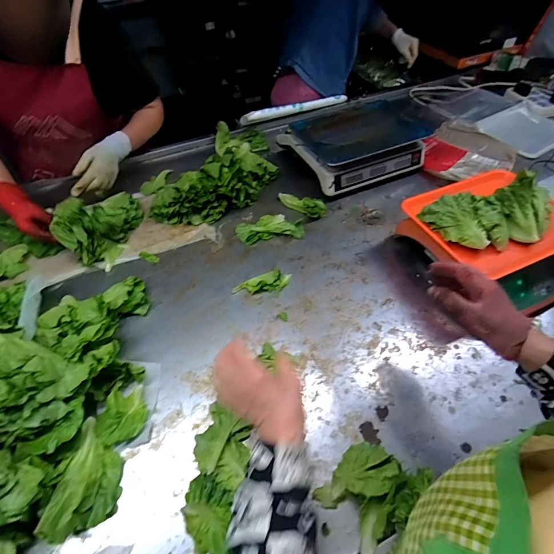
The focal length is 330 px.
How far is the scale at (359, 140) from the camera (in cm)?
96.0
